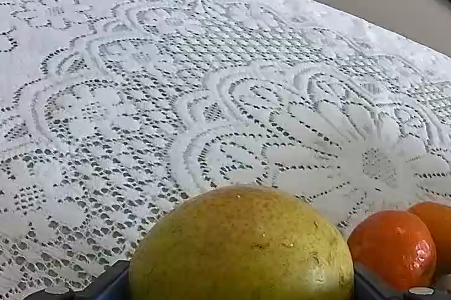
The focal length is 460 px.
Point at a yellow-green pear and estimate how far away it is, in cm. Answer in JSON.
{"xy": [240, 285], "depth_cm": 10.9}
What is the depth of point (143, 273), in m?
0.119
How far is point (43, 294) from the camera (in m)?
0.095
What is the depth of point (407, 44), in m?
0.490
